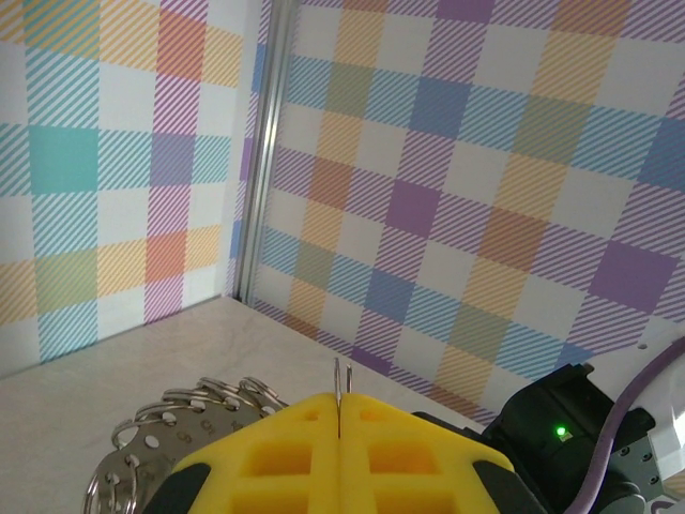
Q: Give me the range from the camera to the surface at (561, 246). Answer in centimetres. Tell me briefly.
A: It's about 65.1 centimeters away.
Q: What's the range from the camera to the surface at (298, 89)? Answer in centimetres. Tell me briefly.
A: It's roughly 82.5 centimeters from the lens.
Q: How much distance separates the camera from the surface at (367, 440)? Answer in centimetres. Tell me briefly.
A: The camera is 7.0 centimeters from the surface at (367, 440).
